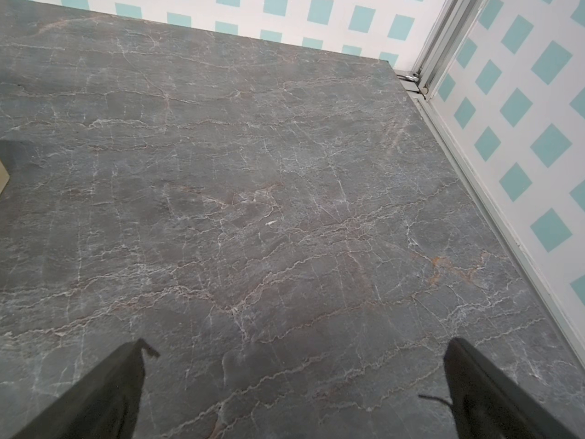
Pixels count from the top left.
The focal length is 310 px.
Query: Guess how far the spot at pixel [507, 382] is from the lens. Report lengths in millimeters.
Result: 77 mm
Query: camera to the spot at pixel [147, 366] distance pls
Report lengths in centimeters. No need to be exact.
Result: 16 cm
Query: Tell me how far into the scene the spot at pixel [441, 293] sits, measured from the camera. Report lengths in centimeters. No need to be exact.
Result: 23 cm
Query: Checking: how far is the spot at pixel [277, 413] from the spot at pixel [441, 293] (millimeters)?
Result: 137 mm
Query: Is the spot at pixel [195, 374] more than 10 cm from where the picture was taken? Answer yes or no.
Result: yes
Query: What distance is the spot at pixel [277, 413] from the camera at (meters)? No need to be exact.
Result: 0.16 m
